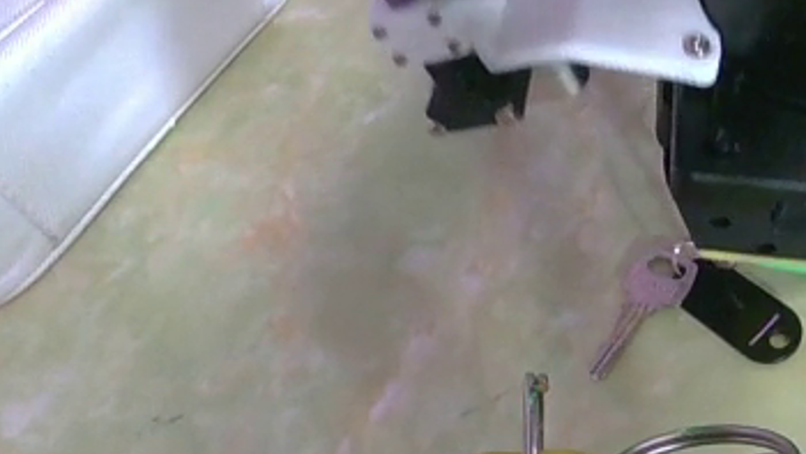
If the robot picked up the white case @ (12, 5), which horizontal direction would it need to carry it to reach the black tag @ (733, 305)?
Right.
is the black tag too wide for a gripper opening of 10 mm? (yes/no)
Yes.
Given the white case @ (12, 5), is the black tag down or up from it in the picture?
Down.
